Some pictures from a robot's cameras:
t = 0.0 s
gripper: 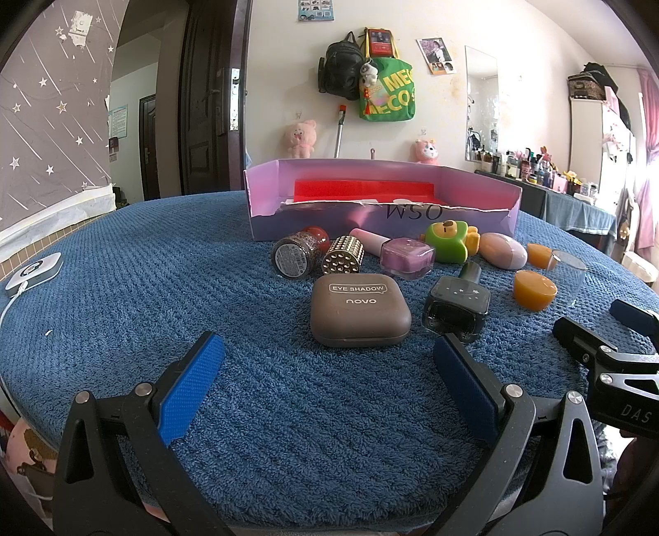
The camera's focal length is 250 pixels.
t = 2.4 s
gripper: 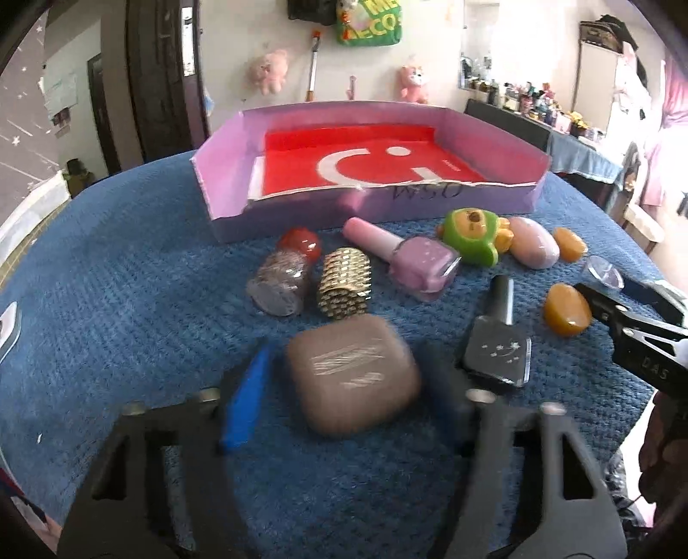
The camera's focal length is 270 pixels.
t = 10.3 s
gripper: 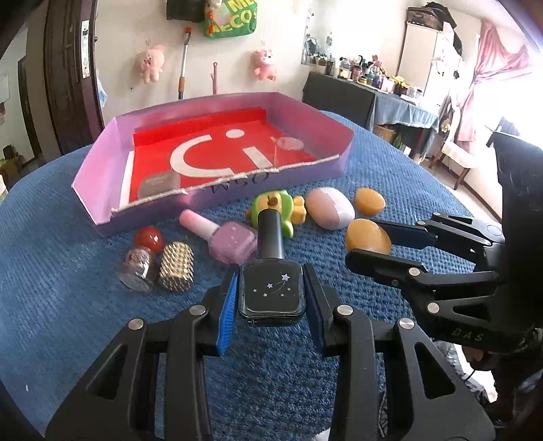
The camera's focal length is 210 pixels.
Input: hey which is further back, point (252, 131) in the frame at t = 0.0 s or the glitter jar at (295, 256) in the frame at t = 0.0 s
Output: point (252, 131) in the frame at t = 0.0 s
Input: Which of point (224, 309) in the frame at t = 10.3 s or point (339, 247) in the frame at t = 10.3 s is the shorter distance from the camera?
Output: point (224, 309) in the frame at t = 10.3 s
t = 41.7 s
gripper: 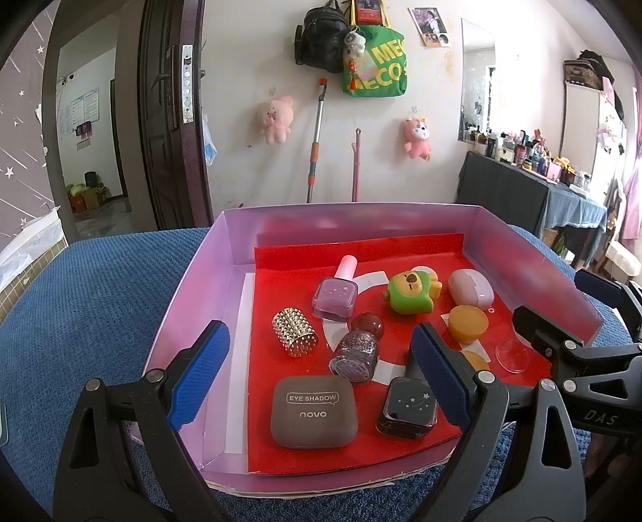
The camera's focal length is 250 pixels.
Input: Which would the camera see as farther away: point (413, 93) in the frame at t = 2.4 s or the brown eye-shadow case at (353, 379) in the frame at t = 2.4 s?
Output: point (413, 93) in the frame at t = 2.4 s
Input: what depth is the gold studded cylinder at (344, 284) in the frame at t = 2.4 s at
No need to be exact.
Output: about 124 millimeters
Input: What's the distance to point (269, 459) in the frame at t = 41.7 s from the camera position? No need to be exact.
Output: about 104 millimeters
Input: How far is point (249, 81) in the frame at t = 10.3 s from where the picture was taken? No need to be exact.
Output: about 1238 millimeters
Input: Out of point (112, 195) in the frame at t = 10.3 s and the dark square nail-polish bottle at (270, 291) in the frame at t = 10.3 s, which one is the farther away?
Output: point (112, 195) in the frame at t = 10.3 s
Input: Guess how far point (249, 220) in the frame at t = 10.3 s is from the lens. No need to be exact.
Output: about 202 millimeters
